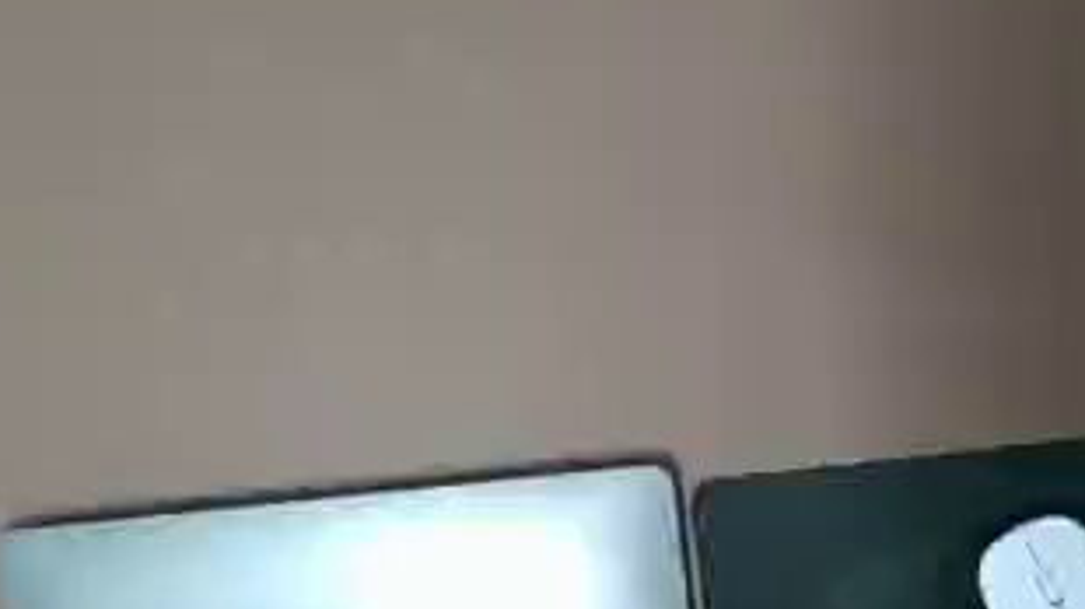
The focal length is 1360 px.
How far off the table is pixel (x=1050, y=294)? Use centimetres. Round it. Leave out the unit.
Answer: 0
